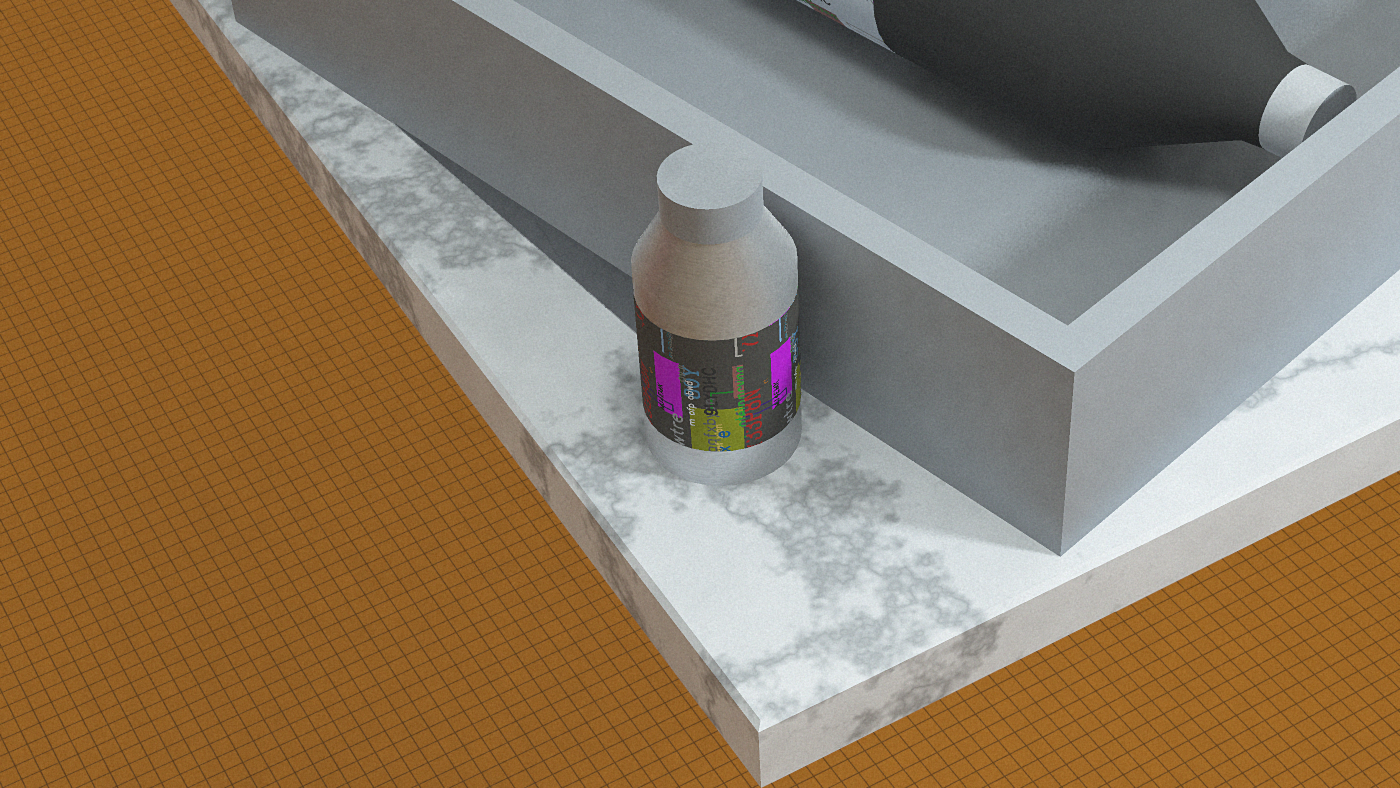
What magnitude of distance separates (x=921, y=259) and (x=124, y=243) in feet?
5.030

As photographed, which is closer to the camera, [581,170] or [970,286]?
[970,286]

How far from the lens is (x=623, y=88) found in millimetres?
802

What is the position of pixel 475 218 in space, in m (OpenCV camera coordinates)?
(-0.077, -0.060, 0.876)

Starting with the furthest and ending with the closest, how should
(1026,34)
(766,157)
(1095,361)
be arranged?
(1026,34) > (766,157) > (1095,361)

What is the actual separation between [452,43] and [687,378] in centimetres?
17.3

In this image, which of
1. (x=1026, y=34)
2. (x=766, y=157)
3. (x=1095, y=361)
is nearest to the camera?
(x=1095, y=361)

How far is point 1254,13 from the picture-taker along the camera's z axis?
0.827m

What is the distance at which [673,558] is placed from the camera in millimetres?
760

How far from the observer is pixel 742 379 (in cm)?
75.0

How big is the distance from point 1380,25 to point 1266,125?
0.456ft

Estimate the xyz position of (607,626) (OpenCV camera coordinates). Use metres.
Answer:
(-0.066, 0.167, 1.834)

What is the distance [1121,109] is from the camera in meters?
0.833

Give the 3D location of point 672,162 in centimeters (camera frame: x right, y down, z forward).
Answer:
(-0.8, -6.6, 73.1)

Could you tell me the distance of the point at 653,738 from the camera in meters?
1.760

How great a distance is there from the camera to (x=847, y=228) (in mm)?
749

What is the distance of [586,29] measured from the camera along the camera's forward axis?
94.7cm

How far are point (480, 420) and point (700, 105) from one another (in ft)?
3.613

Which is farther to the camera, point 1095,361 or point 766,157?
point 766,157

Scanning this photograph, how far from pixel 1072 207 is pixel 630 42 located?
0.599 feet

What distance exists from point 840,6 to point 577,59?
124 millimetres

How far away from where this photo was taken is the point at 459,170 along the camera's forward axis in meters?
0.895
